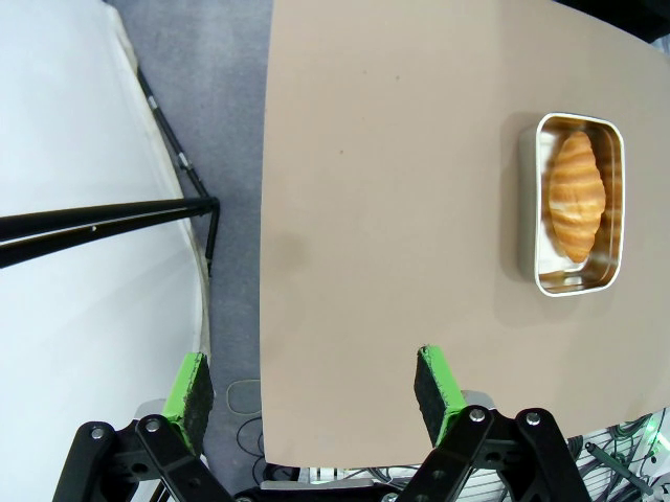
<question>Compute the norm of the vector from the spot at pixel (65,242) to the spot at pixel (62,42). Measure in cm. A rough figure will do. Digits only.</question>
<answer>68</answer>
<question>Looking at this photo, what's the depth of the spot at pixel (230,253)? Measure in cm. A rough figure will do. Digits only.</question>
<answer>124</answer>
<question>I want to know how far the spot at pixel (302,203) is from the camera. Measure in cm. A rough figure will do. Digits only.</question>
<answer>37</answer>
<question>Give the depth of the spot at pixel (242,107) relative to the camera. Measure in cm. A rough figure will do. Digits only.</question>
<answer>113</answer>
